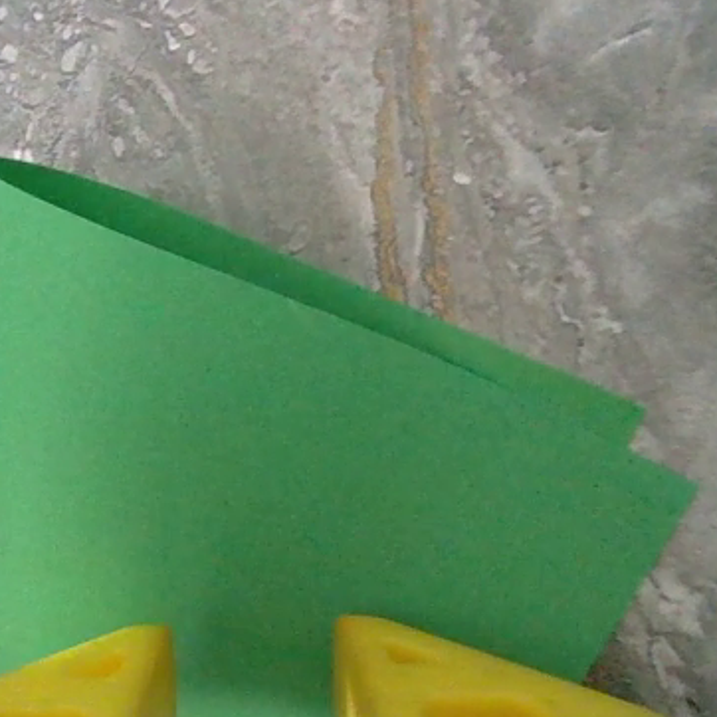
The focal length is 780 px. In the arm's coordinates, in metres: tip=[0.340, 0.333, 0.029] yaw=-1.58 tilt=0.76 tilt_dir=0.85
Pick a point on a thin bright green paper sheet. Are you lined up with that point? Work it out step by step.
Thin bright green paper sheet: pixel (179, 428)
Going straight down, the gripper lands at: (255, 658)
Gap right in the picture ≈ -0.003 m
Gap up in the picture ≈ 0.028 m
Picture right, in the arm's axes = (cos(yaw), sin(yaw)) = (cos(-1.58), sin(-1.58)) = (-0.009, -1.000)
Picture up, in the arm's axes = (-sin(yaw), cos(yaw)) = (1.000, -0.009)
Move = gap right · picture right + gap up · picture up = -0.003 · (-0.009, -1.000) + 0.028 · (1.000, -0.009) = (0.028, 0.003) m
Target = tip + move = (0.340, 0.333) + (0.028, 0.003) = (0.368, 0.336) m
Distance to move = √(0.028² + 0.003²) = 0.028 m
Lined up (within 0.02 m)? 0.028 ≥ 0.02, so no
